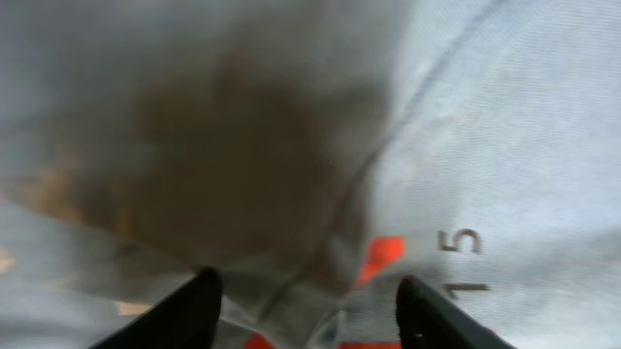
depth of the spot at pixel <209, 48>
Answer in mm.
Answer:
89 mm
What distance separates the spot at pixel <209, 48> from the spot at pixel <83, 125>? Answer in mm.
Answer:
46 mm
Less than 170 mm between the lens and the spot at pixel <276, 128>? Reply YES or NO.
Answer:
YES
